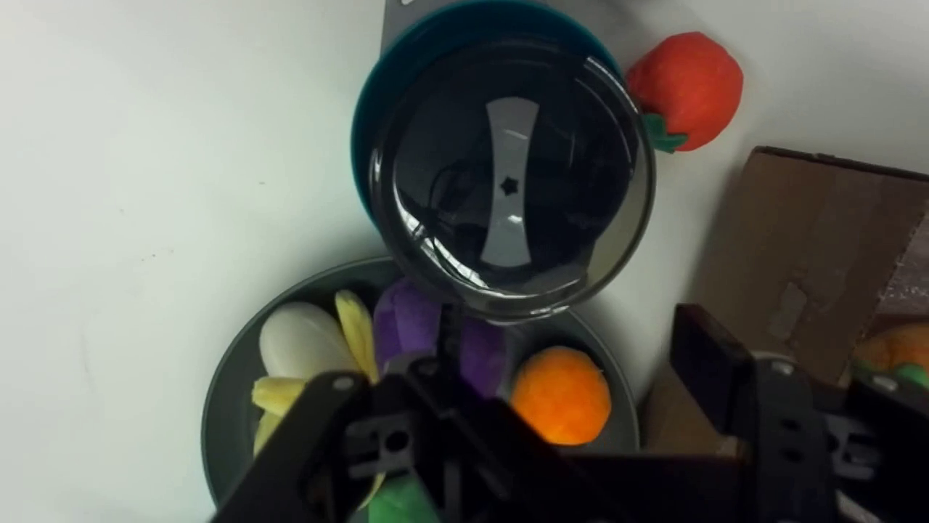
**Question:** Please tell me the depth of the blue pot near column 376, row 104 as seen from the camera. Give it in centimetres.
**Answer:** 20.5 cm.

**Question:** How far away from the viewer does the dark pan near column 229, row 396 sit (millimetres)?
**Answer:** Roughly 293 mm from the viewpoint.

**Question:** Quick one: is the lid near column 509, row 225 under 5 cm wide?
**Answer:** No.

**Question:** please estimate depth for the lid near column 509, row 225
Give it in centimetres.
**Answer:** 20.8 cm or so.

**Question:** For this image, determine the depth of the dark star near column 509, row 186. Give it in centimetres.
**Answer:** It's about 20.4 cm away.

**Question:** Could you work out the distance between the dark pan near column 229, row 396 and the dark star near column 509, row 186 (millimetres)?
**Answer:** The distance is about 200 mm.

